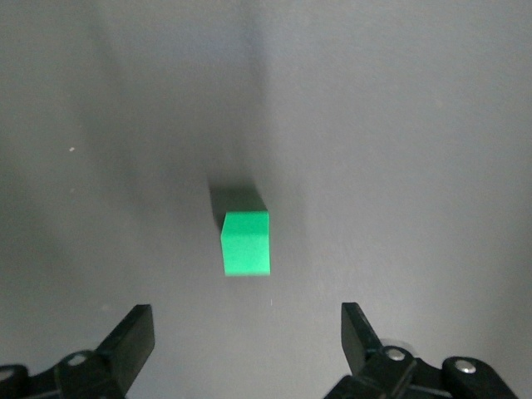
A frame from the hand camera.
Sideways and up-down adjustment to point the claw at the green cube at (244, 237)?
Answer: left 0.3 inches and up 1.2 inches
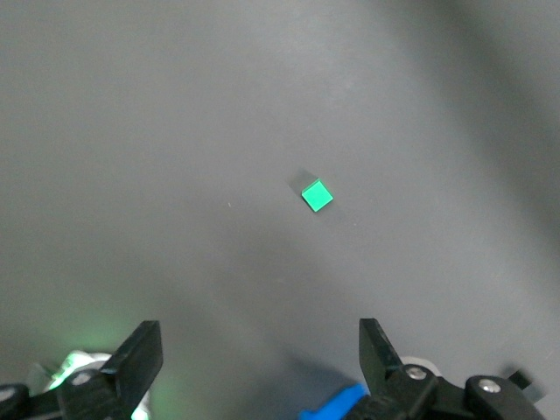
Sideways and up-down adjustment to point the claw at the green cube at (316, 194)?
Answer: right 2.5 inches and up 2.3 inches
